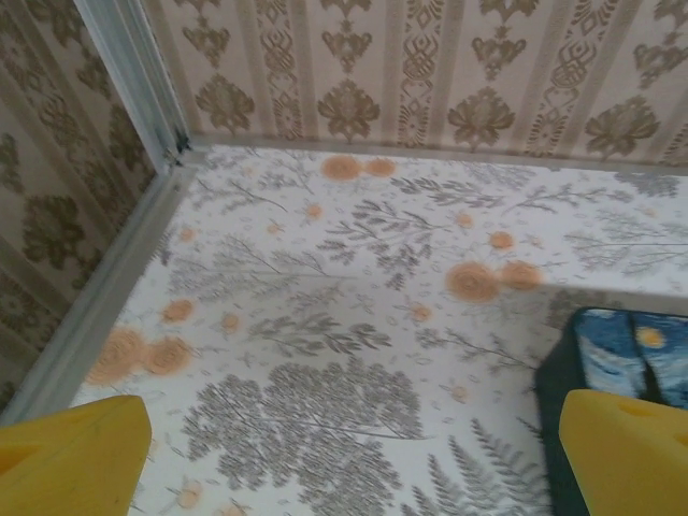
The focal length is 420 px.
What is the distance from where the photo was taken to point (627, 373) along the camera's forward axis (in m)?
0.211

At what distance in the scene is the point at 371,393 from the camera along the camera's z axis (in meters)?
0.285

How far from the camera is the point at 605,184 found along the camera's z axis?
407 mm

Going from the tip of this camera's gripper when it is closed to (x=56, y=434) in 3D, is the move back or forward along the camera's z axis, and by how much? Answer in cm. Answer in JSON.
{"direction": "back", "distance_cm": 2.1}

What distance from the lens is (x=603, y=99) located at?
1.332 ft

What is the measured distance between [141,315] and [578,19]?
0.442 m

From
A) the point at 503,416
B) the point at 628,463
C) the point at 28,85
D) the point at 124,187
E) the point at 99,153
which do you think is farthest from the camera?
the point at 124,187

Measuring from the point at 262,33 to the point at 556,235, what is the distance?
0.337 m

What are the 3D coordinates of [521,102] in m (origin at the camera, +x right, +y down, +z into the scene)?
(0.177, -0.158, 0.422)

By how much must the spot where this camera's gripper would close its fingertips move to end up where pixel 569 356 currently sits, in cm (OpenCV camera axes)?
(12.1, 2.0, 13.6)

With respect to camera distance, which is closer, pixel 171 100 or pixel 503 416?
pixel 503 416

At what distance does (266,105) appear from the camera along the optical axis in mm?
470

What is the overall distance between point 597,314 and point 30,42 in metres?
0.451

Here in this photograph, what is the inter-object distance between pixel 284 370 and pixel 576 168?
0.361 meters

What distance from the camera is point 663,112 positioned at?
0.407 meters

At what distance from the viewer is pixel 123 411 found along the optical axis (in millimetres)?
85

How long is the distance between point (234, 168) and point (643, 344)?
0.380m

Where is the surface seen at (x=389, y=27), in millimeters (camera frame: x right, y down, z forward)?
(39, -215, 386)

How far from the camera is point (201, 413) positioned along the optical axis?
28.0 cm

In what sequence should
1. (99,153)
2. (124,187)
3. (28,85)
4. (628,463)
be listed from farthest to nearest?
(124,187) → (99,153) → (28,85) → (628,463)

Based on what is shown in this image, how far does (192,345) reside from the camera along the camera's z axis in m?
0.312

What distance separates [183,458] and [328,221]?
8.68 inches

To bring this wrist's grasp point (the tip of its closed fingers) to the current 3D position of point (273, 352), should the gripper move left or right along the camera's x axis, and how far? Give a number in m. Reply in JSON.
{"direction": "left", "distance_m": 0.056}

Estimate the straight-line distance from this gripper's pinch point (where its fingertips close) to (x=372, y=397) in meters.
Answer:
0.200

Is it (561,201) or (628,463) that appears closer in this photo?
(628,463)

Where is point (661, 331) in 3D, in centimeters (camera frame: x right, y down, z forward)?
(17.0, 4.0, 22.5)
